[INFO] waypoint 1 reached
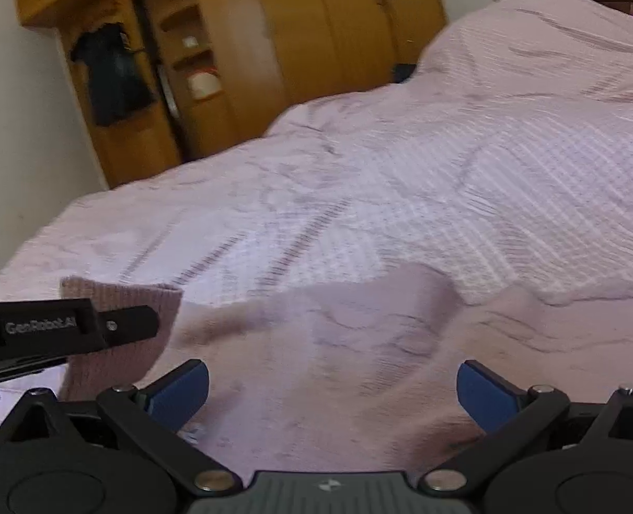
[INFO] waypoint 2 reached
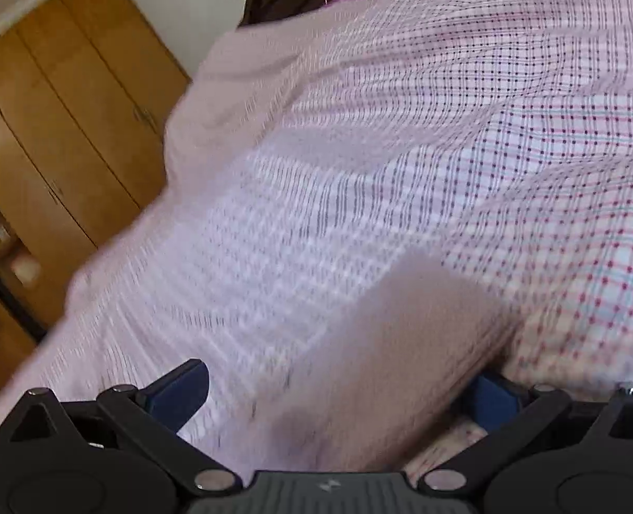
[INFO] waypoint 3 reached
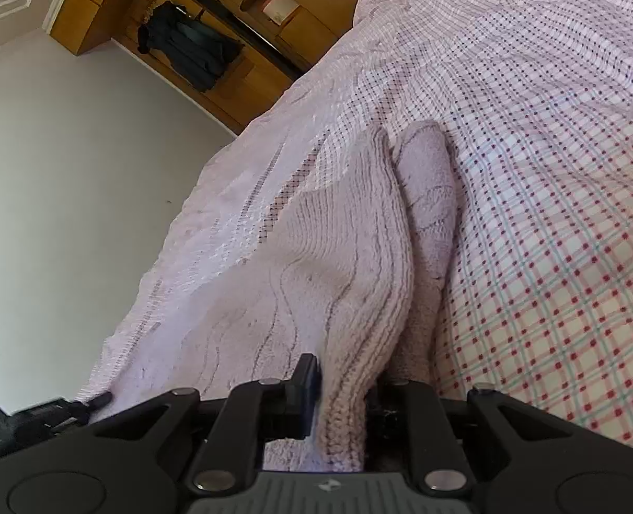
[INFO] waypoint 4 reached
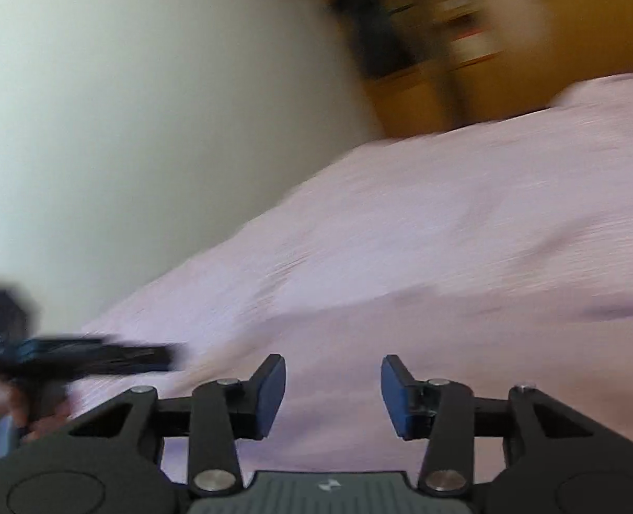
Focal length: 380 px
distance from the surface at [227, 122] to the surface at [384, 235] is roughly 2086 millimetres
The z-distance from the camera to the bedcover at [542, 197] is 602 millimetres.
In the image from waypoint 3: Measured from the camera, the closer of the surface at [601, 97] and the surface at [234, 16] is the surface at [601, 97].
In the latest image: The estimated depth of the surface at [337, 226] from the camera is 910 millimetres.
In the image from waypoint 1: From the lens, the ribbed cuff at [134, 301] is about 231 millimetres away.
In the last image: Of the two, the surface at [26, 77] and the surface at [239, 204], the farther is the surface at [239, 204].
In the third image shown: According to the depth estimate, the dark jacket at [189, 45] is 2926 millimetres from the camera.
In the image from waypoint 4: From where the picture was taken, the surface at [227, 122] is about 2494 millimetres away.
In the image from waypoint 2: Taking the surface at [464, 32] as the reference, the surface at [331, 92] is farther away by 90 millimetres.
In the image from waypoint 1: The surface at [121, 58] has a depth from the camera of 2733 millimetres.
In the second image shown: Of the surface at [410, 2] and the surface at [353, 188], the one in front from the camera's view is the surface at [353, 188].
